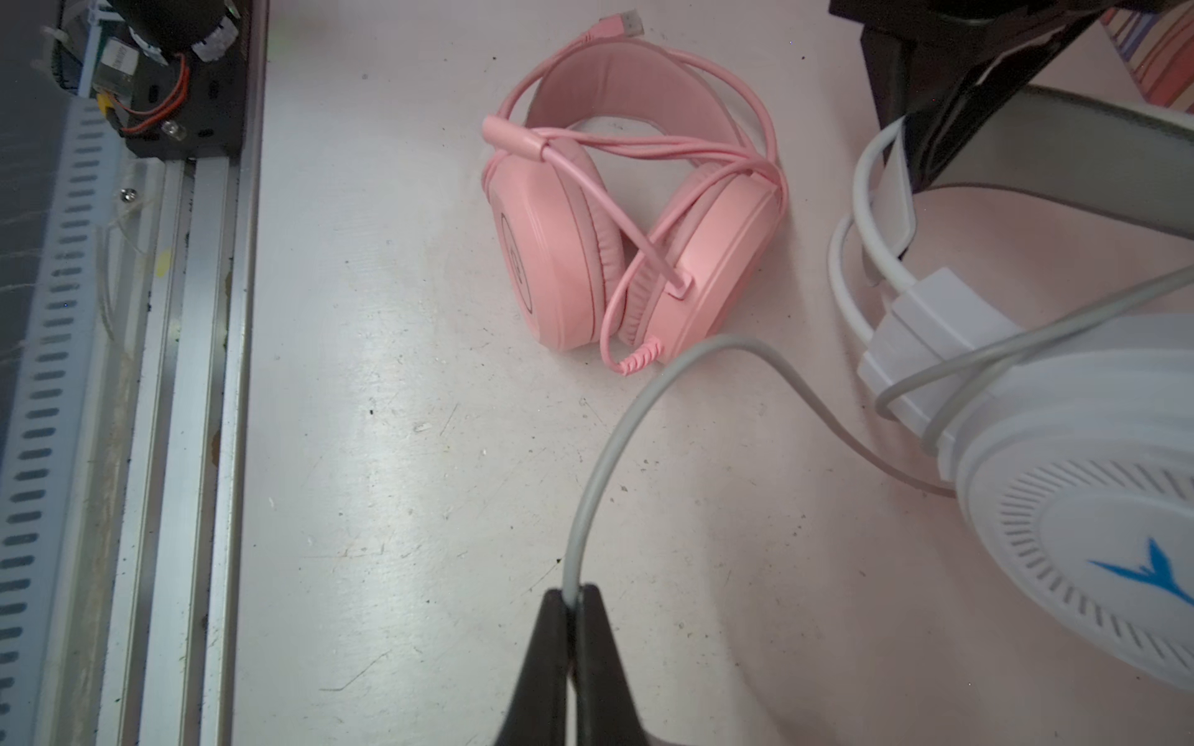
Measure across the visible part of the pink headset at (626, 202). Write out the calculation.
Real size ≈ 12.8 cm
Edge pixels: (483, 125), (752, 270)
Size in pixels = sqrt((752 - 483)^2 + (270 - 125)^2) = 306 px
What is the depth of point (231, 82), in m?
0.303
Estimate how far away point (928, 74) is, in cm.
16.6
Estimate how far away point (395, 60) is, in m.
0.324
